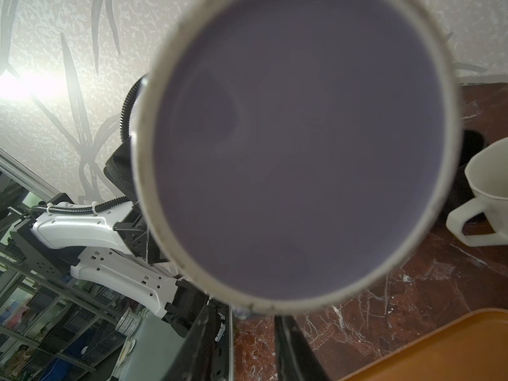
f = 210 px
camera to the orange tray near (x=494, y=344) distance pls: Approx. 216 mm.
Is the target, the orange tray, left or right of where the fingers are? Right.
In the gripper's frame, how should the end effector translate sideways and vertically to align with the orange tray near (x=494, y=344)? Right by 257 mm, down by 139 mm.
